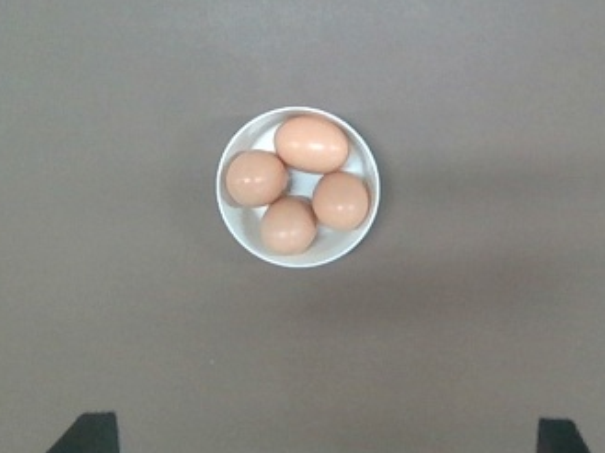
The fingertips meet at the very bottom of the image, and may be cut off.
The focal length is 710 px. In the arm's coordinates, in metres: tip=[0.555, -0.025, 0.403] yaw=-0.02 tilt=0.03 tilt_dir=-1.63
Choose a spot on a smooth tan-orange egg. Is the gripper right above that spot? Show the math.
Smooth tan-orange egg: pixel (342, 196)
Where the gripper would land: (362, 187)
Gap right in the image ≈ -0.014 m
Gap up in the image ≈ -0.005 m
Image right, in the arm's axes = (cos(yaw), sin(yaw)) = (cos(-0.02), sin(-0.02)) = (1.000, -0.020)
Image up, in the arm's axes = (-sin(yaw), cos(yaw)) = (0.020, 1.000)
Move = gap right × image right + gap up × image up = -0.014 × (1.000, -0.020) + (-0.005) × (0.020, 1.000) = (-0.014, -0.005) m
Target = tip + move = (0.555, -0.025) + (-0.014, -0.005) = (0.541, -0.030) m
Length of the move = √((-0.014)² + (-0.005)²) = 0.015 m
Lined up (within 0.02 m)? 0.015 < 0.02, so yes
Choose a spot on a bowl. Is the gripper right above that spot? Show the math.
Bowl: pixel (243, 220)
Where the gripper would land: (362, 187)
Gap right in the image ≈ -0.091 m
Gap up in the image ≈ -0.026 m
Image right, in the arm's axes = (cos(yaw), sin(yaw)) = (cos(-0.02), sin(-0.02)) = (1.000, -0.020)
Image up, in the arm's axes = (-sin(yaw), cos(yaw)) = (0.020, 1.000)
Move = gap right × image right + gap up × image up = -0.091 × (1.000, -0.020) + (-0.026) × (0.020, 1.000) = (-0.092, -0.024) m
Target = tip + move = (0.555, -0.025) + (-0.092, -0.024) = (0.463, -0.049) m
Length of the move = √((-0.092)² + (-0.024)²) = 0.095 m
Lined up (within 0.02 m)? 0.095 ≥ 0.02, so no
